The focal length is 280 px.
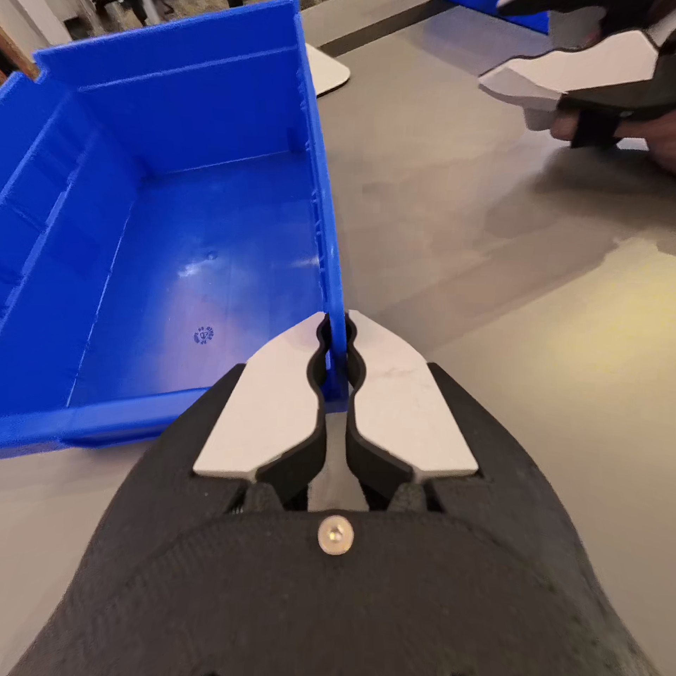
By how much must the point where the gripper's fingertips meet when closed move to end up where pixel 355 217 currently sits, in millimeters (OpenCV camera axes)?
(15, -95, 105)

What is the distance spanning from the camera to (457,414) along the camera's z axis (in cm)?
7.6

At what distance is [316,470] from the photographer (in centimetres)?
7.5

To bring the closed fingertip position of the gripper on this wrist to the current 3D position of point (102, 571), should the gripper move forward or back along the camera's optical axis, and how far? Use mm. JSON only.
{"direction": "back", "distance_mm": 95}

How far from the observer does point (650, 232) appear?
0.678 ft

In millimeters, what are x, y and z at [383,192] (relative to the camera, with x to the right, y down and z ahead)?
(41, -132, 257)

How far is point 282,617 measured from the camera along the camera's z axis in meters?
0.040

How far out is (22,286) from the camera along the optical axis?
0.587 feet

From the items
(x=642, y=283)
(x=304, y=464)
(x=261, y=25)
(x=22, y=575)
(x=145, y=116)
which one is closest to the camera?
(x=304, y=464)

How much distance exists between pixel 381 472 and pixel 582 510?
0.143 m

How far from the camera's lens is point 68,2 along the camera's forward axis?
2606mm

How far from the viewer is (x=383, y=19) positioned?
0.417 meters

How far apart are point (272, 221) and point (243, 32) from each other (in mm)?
139

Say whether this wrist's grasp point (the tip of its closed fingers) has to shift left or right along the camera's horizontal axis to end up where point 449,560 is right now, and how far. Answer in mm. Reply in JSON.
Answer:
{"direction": "right", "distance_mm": 18}

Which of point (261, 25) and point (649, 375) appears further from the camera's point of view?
point (261, 25)

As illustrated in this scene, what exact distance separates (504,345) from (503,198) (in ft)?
0.448

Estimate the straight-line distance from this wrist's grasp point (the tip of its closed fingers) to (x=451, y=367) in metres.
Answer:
0.086

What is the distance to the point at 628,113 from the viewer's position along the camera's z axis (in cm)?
16.8

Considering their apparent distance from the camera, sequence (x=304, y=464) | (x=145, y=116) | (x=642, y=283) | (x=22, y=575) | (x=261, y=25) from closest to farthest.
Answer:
(x=304, y=464) < (x=22, y=575) < (x=642, y=283) < (x=261, y=25) < (x=145, y=116)

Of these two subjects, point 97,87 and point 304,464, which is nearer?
point 304,464

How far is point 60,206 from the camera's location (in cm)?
21.0

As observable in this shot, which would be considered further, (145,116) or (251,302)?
(145,116)

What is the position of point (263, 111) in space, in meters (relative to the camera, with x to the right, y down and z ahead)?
(-0.070, -0.212, 0.265)

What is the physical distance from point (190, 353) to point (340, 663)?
0.200 metres

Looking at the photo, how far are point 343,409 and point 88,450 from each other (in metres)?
0.171

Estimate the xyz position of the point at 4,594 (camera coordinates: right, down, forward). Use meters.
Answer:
(-0.181, 0.139, 0.153)
